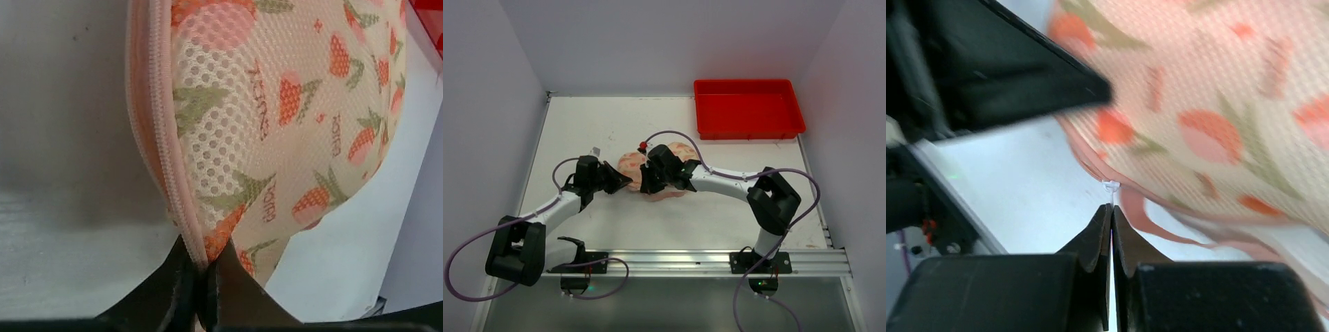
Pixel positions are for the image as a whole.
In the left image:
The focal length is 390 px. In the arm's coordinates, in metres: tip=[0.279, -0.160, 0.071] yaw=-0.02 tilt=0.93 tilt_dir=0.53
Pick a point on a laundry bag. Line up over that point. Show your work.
Laundry bag: at (278, 75)
Going straight down, the gripper lands at: (115, 184)
Gap right in the picture ≈ 0.018 m
Gap up in the picture ≈ 0.058 m
Picture right, in the arm's axes = (cos(yaw), sin(yaw)) = (cos(-0.02), sin(-0.02)) = (1.000, -0.020)
Picture up, in the arm's axes = (-sin(yaw), cos(yaw)) = (0.020, 1.000)
Move = gap right × picture right + gap up × picture up = 0.018 × (1.000, -0.020) + 0.058 × (0.020, 1.000) = (0.019, 0.058) m
New position = tip + move = (0.279, -0.160) + (0.019, 0.058) = (0.298, -0.102) m
Length of the move = √(0.019² + 0.058²) = 0.061 m
Lined up to begin with (within 0.02 m)? 0.061 ≥ 0.02, so no
